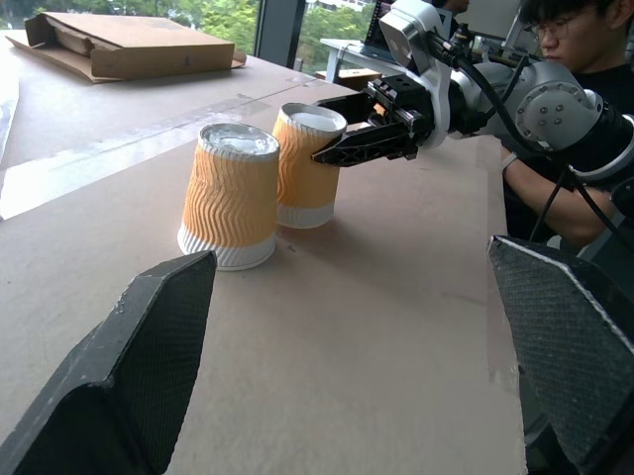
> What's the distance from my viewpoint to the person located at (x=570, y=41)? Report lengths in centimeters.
78.7 centimeters
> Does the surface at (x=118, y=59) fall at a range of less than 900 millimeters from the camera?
yes
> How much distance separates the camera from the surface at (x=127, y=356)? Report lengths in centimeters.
6.0 centimeters
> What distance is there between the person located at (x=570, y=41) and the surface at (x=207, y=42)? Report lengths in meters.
0.714 meters
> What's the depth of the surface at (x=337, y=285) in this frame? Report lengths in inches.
10.9 inches
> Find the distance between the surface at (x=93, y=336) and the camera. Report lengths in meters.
0.062 meters
